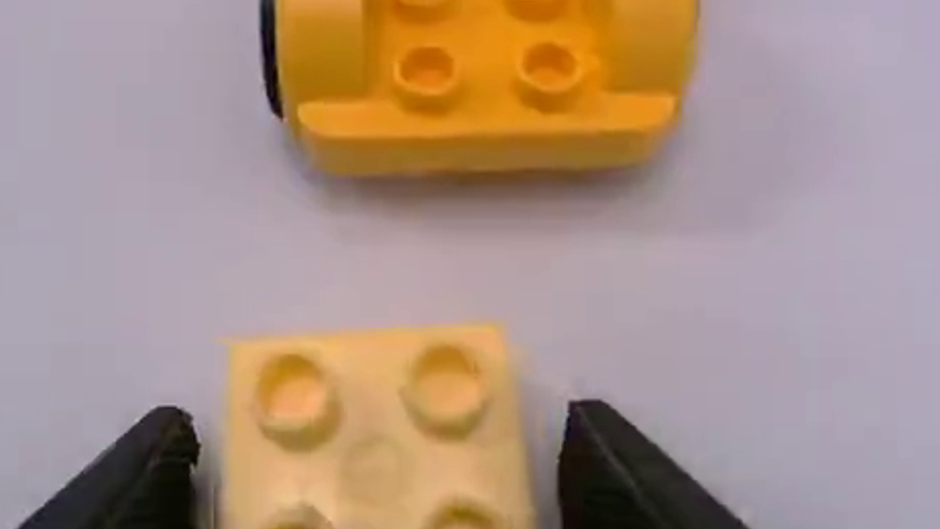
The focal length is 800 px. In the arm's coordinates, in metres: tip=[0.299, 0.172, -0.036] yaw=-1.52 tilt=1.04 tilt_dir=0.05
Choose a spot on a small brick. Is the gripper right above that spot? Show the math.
Small brick: at (377, 495)
Spot straight below the gripper: (384, 450)
Error right in the image: about -0.001 m
Error up in the image: about -0.007 m
Image right, in the arm's axes = (cos(yaw), sin(yaw)) = (cos(-1.52), sin(-1.52)) = (0.051, -0.999)
Image up, in the arm's axes = (-sin(yaw), cos(yaw)) = (0.999, 0.051)
Move = error right * image right + error up * image up = -0.001 * (0.051, -0.999) + (-0.007) * (0.999, 0.051) = (-0.007, 0.001) m
New position = tip + move = (0.299, 0.172) + (-0.007, 0.001) = (0.292, 0.173) m
Length of the move = sqrt((-0.007)^2 + 0.001^2) = 0.007 m
Lined up (within 0.02 m)? 0.007 < 0.02, so yes
